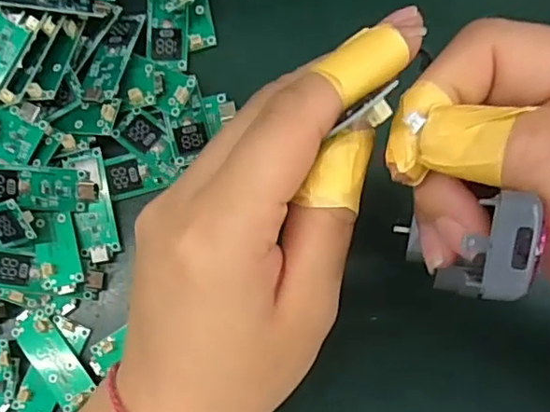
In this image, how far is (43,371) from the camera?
9.55 inches

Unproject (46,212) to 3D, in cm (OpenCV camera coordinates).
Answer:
(-10.2, 0.3, 24.3)

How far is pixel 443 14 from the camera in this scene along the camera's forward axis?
27.9 centimetres

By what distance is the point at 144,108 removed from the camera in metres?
0.258

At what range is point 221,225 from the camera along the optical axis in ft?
0.448

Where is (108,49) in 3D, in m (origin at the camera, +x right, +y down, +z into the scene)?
(-0.077, -0.070, 0.263)

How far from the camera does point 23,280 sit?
239 millimetres

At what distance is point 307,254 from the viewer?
15.4 centimetres

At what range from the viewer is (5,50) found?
25.1cm

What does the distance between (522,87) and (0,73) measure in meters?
0.209

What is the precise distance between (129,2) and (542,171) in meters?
0.206

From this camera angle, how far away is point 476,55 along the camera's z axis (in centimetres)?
15.3

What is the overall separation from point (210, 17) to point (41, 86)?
0.084 metres

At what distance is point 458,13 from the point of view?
27.9 centimetres

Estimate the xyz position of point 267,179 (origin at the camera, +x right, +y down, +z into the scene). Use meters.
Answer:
(-0.002, -0.006, 0.137)

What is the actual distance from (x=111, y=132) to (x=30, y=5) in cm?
6.5
